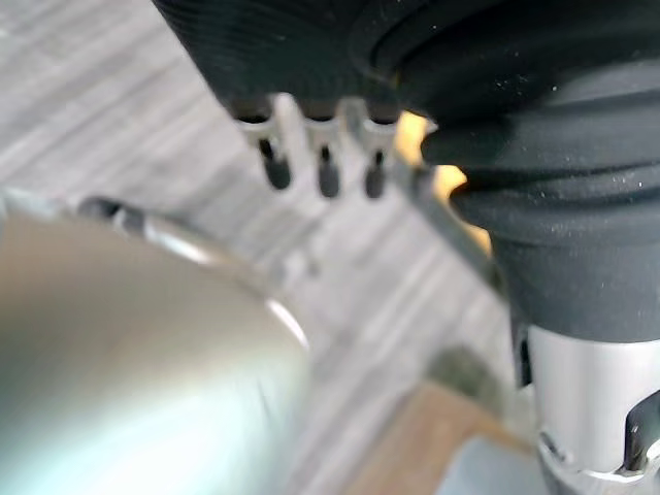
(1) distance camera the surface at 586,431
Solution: About 9.0 cm
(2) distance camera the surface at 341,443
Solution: About 57.2 cm
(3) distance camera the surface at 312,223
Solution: About 59.4 cm
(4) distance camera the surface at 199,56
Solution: About 8.5 cm
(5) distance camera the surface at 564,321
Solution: About 7.4 cm
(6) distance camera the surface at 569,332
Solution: About 7.5 cm
